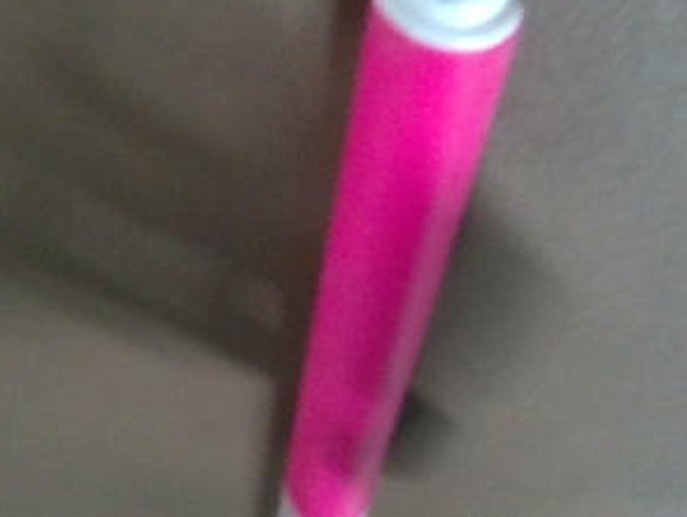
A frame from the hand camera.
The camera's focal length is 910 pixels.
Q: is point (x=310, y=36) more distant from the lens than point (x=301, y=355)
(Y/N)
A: N
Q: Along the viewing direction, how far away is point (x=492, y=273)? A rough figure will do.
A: around 130 mm
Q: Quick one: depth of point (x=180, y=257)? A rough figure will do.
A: around 126 mm
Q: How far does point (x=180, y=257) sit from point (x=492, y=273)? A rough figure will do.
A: around 44 mm
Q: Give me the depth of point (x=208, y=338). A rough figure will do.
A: around 138 mm
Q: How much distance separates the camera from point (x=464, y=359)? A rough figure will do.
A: around 142 mm
